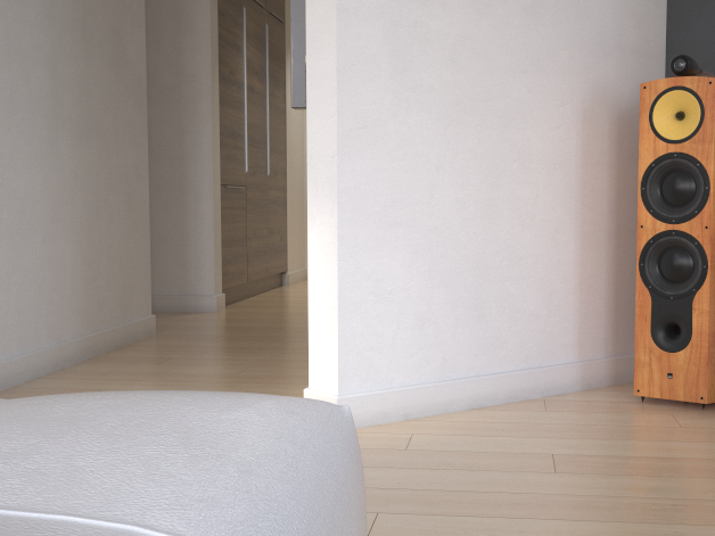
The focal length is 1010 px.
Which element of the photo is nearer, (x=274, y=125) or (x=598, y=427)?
(x=598, y=427)

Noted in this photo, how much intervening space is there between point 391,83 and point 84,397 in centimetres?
200

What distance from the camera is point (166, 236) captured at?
599 cm

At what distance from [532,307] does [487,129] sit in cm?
60

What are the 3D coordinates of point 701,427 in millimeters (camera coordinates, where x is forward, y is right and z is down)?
(2833, 979, 453)

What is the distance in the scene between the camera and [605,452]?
8.38ft

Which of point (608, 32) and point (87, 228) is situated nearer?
point (608, 32)

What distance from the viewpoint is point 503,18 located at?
3.13m

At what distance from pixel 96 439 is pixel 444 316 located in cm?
224

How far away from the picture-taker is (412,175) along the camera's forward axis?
2944 millimetres

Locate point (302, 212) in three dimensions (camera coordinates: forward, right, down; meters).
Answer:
(8.41, -0.46, -0.46)

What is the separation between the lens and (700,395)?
3.05 m

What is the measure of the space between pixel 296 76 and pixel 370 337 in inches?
30.9

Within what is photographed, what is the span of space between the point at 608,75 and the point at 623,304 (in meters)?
0.79

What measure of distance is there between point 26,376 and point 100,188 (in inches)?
39.5

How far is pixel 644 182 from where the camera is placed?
313cm

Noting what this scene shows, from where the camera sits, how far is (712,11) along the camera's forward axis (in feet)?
11.3

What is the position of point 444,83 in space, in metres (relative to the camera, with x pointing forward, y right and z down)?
(3.00, 0.26, -0.55)

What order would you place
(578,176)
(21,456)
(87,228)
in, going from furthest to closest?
1. (87,228)
2. (578,176)
3. (21,456)

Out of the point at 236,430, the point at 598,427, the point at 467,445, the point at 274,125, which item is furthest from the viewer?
the point at 274,125

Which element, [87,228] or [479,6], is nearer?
[479,6]

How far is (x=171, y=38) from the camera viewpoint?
5914 millimetres

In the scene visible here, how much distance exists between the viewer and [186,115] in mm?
5930
